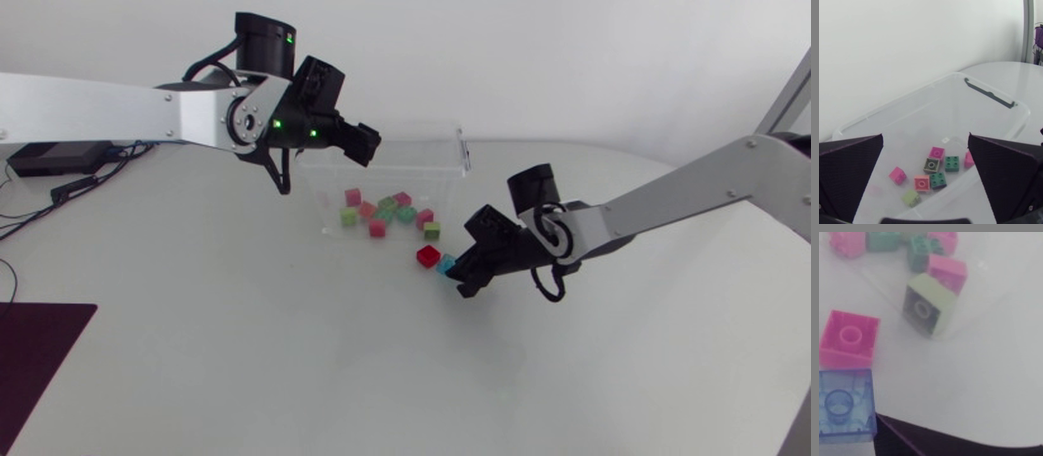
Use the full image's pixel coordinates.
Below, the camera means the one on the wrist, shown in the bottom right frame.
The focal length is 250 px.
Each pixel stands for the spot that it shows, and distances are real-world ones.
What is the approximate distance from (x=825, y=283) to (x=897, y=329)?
0.07 m

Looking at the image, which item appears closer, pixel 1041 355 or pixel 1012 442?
pixel 1012 442

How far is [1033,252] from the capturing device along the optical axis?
14.59 inches

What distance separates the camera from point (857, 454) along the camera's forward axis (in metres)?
0.12

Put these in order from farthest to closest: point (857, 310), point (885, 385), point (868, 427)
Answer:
point (857, 310)
point (885, 385)
point (868, 427)

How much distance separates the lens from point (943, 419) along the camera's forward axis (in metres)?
0.15

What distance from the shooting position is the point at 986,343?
0.651 ft

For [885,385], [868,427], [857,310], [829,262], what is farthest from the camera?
[829,262]

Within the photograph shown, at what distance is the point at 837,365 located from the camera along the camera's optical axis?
135 mm

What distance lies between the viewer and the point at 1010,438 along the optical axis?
155 millimetres

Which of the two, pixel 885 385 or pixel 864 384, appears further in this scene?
pixel 885 385

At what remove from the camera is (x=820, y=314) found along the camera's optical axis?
165 millimetres

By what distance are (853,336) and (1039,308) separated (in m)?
0.22

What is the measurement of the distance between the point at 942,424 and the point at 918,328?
70 mm

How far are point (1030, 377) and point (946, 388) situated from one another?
0.08 meters

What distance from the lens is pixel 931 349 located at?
0.579 ft

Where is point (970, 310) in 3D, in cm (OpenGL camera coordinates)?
(3.6, 2.9, -21.6)

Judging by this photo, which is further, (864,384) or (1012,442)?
(1012,442)

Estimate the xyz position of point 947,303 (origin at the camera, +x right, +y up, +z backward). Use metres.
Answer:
(0.012, 0.026, -0.160)

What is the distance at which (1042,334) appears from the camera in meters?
0.23

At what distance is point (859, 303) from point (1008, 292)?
162mm

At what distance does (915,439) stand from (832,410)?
4.3 cm

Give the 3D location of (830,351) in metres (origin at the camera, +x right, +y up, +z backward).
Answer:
(-0.054, -0.004, -0.125)
